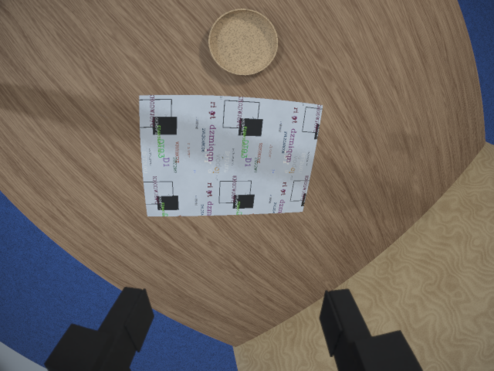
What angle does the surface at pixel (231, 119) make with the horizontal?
0 degrees
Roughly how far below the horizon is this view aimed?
61 degrees
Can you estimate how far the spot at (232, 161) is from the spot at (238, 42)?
19.0 centimeters
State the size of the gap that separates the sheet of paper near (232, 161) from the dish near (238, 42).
3.6 centimeters
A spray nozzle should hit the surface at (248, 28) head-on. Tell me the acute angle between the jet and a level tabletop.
90 degrees
